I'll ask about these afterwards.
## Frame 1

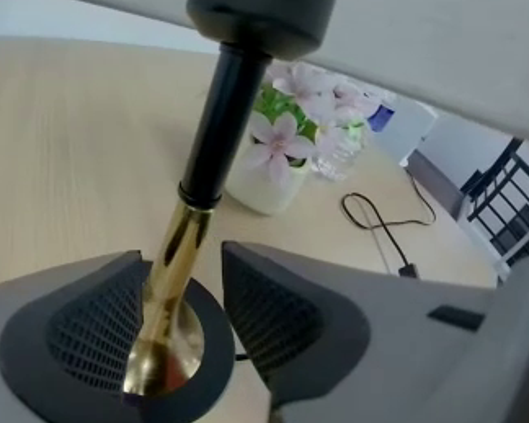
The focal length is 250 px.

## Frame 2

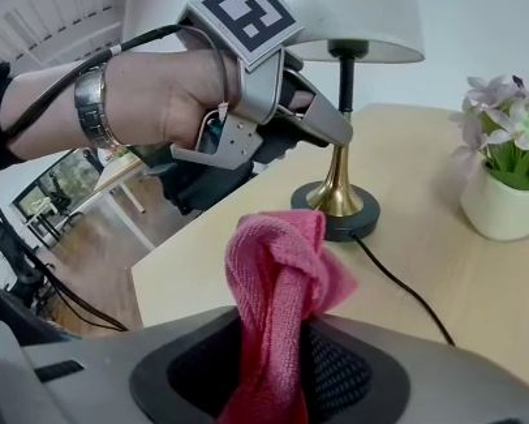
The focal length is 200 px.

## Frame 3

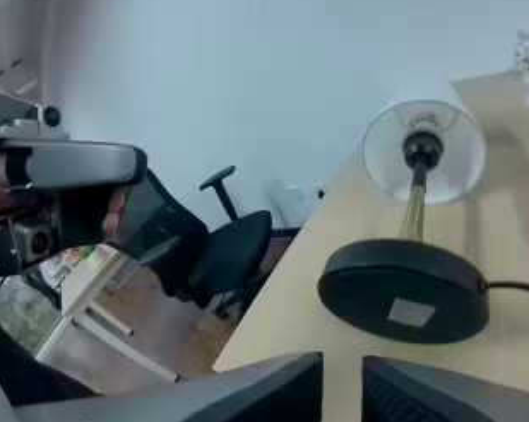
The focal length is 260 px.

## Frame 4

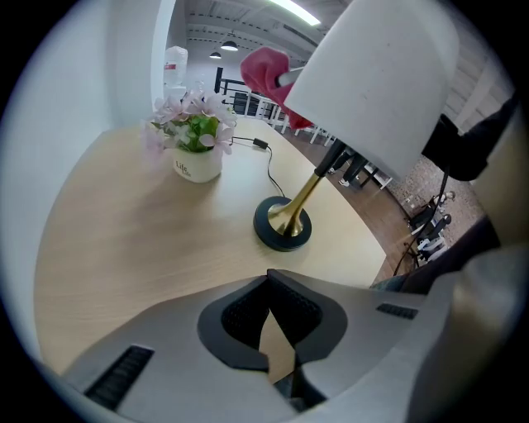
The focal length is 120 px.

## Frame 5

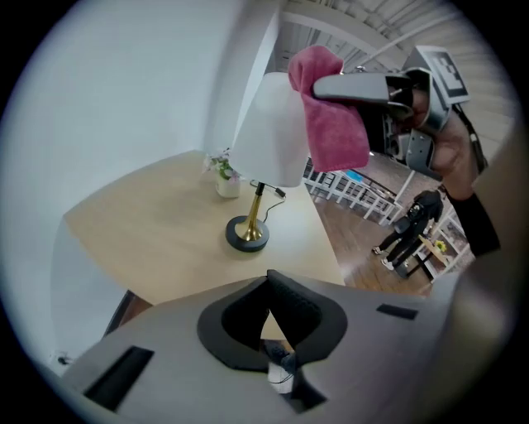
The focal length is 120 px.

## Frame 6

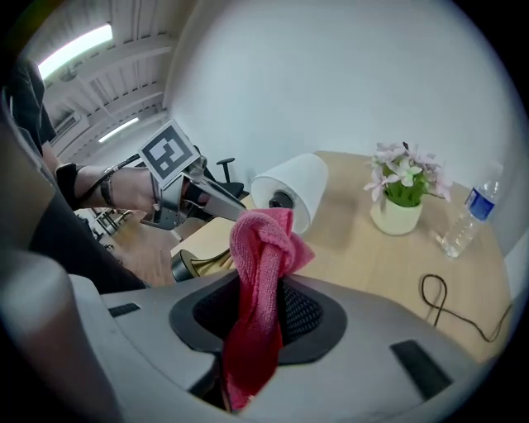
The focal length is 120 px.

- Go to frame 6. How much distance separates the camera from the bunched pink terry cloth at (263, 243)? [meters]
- About 0.10 m.
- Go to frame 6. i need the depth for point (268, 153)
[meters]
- It's about 1.17 m away.
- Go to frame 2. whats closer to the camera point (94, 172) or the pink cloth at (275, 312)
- Closer: the pink cloth at (275, 312)
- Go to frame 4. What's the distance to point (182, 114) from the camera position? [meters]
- I'd say 0.14 m.
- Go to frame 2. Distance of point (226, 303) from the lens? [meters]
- 0.25 m from the camera.
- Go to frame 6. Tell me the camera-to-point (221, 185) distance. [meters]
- 1.46 m, roughly.
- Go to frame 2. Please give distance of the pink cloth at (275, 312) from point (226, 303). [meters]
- Roughly 0.19 m in a straight line.
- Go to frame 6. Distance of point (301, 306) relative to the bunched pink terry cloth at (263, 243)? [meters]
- It comes to 0.05 m.
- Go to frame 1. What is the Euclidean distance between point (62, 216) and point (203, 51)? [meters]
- roughly 0.71 m
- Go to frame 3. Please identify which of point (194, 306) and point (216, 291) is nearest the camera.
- Point (216, 291).
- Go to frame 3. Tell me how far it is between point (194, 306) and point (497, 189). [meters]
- I'd say 2.02 m.
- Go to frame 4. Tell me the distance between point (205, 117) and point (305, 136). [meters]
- About 4.03 m apart.
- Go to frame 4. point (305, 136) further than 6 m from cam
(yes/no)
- No
